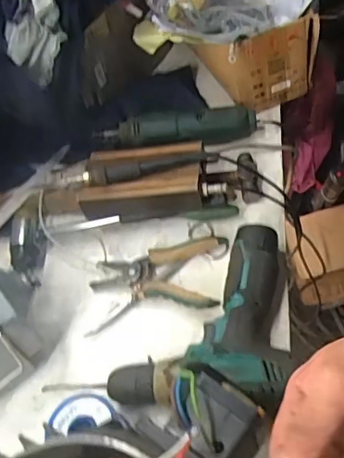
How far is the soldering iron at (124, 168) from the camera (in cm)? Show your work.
Edges: (50, 181), (218, 159)
True size across the view: about 20.2 cm
Size in the image = sqrt((218 - 50)^2 + (181 - 159)^2) = 169 px
Focal length: about 520 px
Distance from the camera = focal length * true size / size in the image = 520 * 20.2 / 169 = 62.2 cm
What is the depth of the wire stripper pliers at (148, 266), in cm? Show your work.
Edges: (89, 283), (219, 301)
True size across the view: about 15.4 cm
Size in the image = sqrt((219 - 89)^2 + (301 - 283)^2) = 131 px
Distance from the camera = focal length * true size / size in the image = 520 * 15.4 / 131 = 61.1 cm
